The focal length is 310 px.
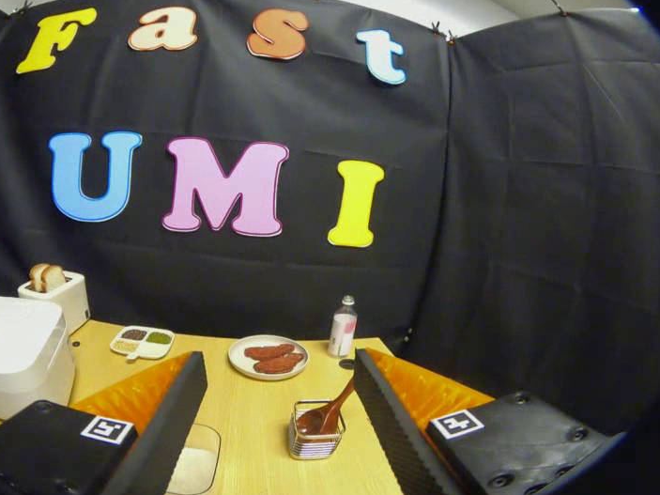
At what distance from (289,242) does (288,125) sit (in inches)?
16.32

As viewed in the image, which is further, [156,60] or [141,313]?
[141,313]

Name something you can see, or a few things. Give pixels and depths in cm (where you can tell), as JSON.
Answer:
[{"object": "bottle", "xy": [342, 328], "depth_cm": 74.8}, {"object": "wooden table", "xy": [275, 460]}, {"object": "toaster", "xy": [57, 296], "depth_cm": 50.0}]

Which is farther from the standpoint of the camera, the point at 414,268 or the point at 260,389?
the point at 414,268

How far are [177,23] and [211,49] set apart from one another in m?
0.18

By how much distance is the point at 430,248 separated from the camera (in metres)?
1.14

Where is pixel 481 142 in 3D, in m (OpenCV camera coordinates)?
(0.585, -0.419, 0.964)

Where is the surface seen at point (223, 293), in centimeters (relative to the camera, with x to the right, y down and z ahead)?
(-31.8, 16.5, 87.1)

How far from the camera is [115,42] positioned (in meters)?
0.53

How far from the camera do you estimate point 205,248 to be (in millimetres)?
828

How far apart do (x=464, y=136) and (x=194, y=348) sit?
1236 mm

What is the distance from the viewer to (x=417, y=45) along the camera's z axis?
40.49 inches

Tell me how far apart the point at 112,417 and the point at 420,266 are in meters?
1.15

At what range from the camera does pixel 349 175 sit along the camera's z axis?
3.119 ft

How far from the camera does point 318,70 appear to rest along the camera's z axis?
0.86m

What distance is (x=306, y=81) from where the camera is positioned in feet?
2.79

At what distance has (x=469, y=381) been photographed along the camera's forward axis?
2.849ft
